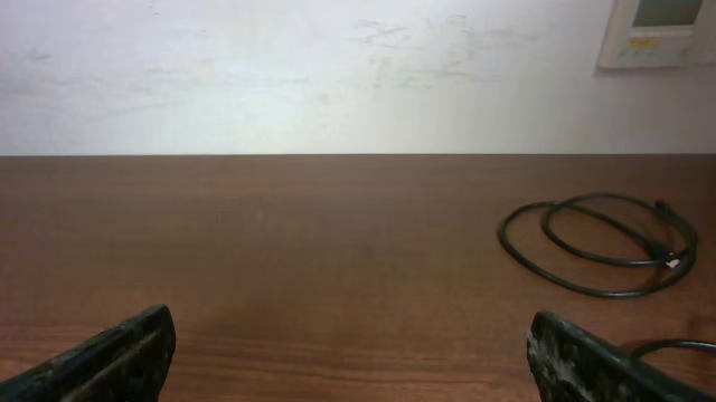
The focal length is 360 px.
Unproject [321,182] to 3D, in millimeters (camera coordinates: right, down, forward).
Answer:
(-50, -25, 539)

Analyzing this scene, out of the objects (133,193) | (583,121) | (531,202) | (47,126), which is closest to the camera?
(531,202)

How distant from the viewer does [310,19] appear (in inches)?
20.85

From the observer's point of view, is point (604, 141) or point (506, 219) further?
point (604, 141)

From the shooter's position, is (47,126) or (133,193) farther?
(47,126)

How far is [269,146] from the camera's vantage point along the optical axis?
0.633 meters

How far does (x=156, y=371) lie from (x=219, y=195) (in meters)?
0.455

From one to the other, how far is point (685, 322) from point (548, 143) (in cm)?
36.1

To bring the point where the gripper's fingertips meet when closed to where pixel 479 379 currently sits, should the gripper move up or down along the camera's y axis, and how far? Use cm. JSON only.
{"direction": "down", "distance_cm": 9.6}

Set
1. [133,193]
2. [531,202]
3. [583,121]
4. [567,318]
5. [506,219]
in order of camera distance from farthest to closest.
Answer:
[583,121] > [133,193] > [531,202] > [506,219] > [567,318]

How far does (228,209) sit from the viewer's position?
48.2 centimetres

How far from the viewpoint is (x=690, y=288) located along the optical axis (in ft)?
1.091

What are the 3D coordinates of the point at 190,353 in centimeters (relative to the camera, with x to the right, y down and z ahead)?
(-13.1, 12.3, 28.8)

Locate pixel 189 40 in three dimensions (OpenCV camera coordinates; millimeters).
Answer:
(-254, -244, 554)

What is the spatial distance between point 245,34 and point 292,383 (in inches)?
19.31

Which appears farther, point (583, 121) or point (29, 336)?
point (583, 121)

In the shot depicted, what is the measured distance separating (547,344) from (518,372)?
21.3 cm

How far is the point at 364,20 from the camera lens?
52.6 centimetres

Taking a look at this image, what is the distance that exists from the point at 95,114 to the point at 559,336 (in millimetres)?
753

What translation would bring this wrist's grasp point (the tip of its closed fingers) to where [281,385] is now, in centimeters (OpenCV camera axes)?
(-5.3, 10.0, 16.7)

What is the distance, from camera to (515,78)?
0.553m

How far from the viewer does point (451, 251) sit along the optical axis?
39.0cm

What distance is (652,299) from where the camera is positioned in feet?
1.055

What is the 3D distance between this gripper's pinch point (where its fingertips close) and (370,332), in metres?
0.220

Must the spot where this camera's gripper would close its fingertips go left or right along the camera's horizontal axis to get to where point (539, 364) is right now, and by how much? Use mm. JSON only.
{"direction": "right", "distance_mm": 47}

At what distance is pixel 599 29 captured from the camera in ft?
1.682
